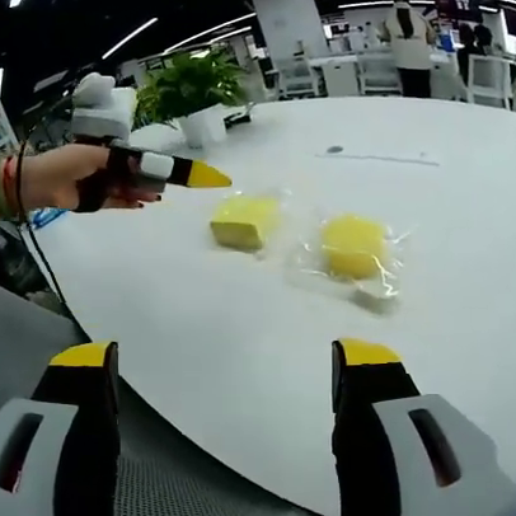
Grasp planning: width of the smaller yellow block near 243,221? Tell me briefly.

The width across the smaller yellow block near 243,221 works out to 0.100 metres.

